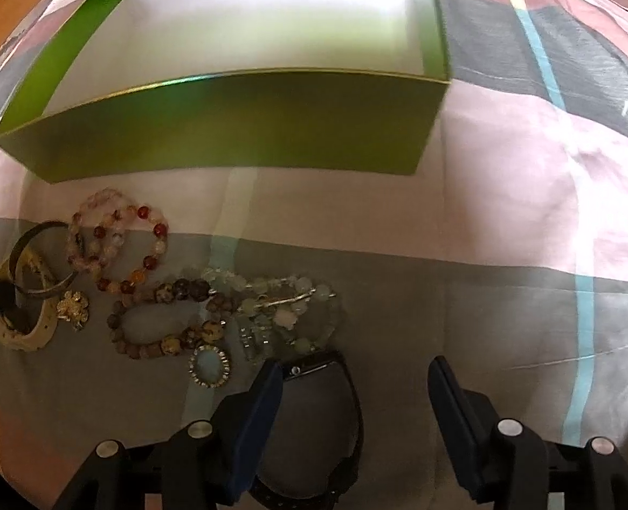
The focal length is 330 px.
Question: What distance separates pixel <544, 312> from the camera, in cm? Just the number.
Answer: 14.5

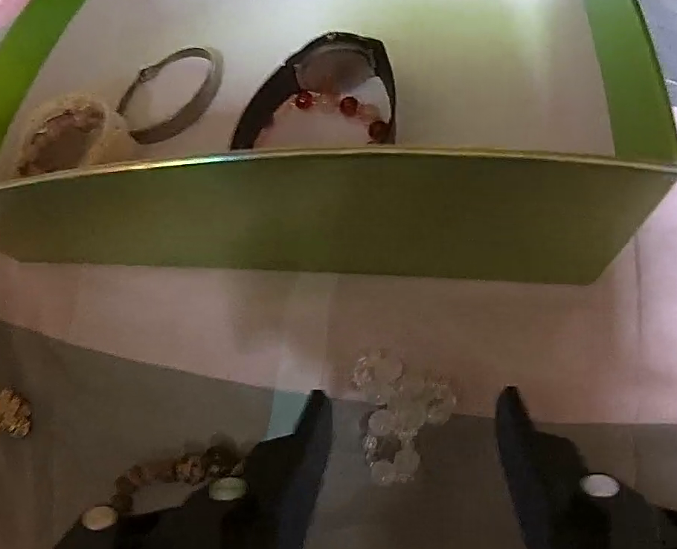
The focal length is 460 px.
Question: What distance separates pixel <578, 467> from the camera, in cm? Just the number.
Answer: 7.5

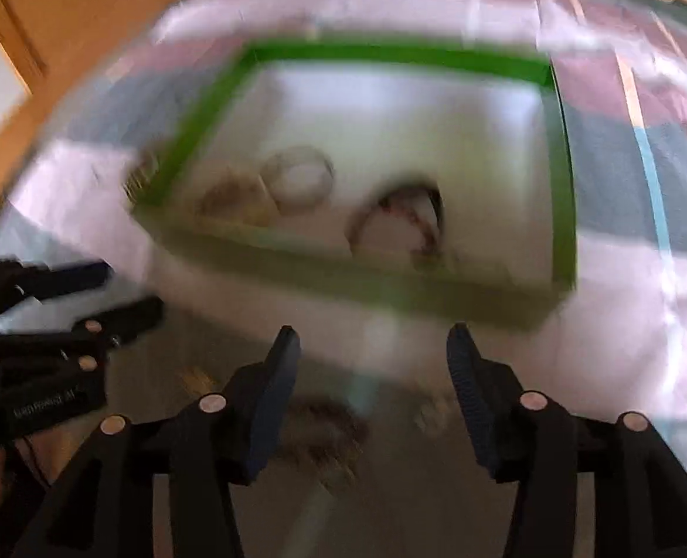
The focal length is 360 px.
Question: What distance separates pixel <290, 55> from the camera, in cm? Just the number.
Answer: 28.5

